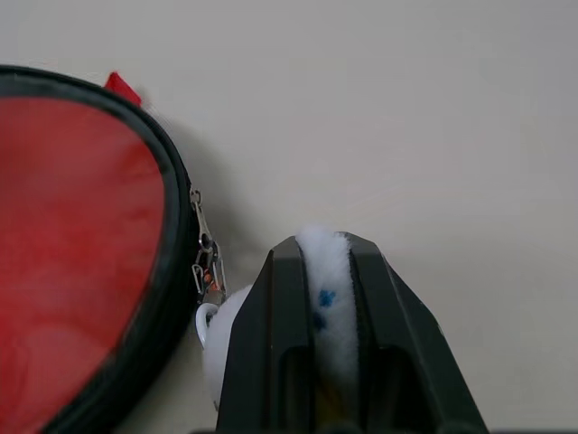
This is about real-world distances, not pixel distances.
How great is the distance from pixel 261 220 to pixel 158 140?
0.048 metres

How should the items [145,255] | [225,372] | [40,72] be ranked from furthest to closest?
[40,72] → [145,255] → [225,372]

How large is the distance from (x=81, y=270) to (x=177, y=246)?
0.031 m

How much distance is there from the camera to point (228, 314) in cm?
8.8

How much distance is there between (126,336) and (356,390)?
0.069m

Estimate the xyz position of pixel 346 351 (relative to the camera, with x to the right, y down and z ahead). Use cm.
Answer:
(1.2, 2.5, 6.6)

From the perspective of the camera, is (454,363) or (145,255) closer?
(454,363)

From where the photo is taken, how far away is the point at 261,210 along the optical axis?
5.36 inches

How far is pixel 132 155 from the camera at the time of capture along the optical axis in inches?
5.23

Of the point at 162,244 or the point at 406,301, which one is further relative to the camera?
the point at 162,244

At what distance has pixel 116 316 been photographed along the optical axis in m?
0.103

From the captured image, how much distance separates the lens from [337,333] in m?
0.067

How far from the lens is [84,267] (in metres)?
0.111

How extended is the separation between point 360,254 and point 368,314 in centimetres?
1.6

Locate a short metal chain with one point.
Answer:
(203, 249)

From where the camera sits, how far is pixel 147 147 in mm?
132

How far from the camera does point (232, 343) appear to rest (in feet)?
0.201

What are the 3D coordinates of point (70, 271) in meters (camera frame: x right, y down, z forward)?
(-0.067, 0.017, 0.111)

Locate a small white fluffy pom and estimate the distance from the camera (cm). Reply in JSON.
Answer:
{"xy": [327, 261], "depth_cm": 7.5}
